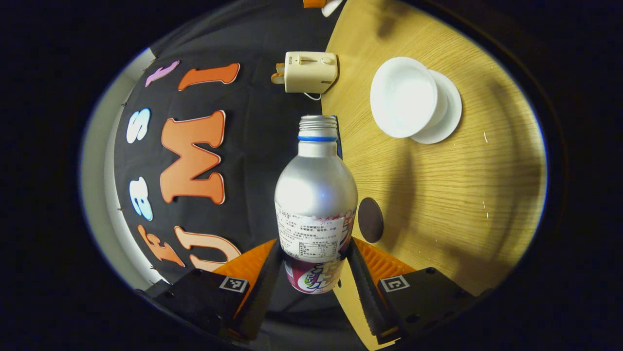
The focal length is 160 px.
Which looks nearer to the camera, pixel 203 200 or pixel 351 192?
pixel 351 192

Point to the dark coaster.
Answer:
(370, 220)

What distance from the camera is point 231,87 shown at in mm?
473

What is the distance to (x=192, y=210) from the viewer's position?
1.340 feet

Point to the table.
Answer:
(452, 194)

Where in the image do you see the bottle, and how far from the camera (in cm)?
[315, 194], 9.0 cm

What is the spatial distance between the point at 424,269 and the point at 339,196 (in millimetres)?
84

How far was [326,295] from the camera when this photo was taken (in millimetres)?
522

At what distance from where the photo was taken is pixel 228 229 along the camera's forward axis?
1.413 feet

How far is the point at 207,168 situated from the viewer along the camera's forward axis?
43.3 centimetres

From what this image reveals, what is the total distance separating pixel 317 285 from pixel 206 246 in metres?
0.493

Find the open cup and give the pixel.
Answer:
[403, 96]

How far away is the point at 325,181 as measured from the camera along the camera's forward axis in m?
0.093

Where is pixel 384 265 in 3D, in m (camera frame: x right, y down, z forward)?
(0.053, 0.072, 0.087)

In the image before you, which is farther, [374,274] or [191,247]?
[191,247]

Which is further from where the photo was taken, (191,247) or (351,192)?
(191,247)

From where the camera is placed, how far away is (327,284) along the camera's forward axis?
118 millimetres

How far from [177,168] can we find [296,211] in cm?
57.3

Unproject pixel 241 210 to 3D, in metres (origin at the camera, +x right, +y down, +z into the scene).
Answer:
(-0.217, 0.115, 0.447)

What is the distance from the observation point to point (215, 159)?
44.6cm

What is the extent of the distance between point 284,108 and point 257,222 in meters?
0.451
